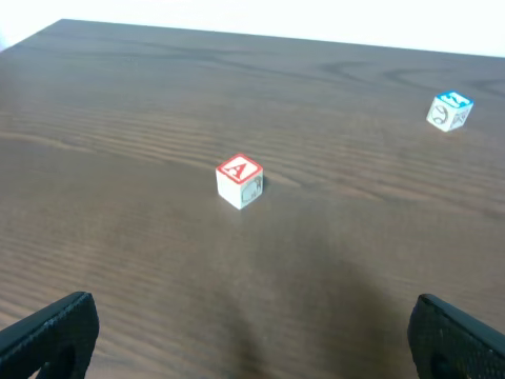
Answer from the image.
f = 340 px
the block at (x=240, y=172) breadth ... 4.2 centimeters
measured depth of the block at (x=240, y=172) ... 28.8 centimeters
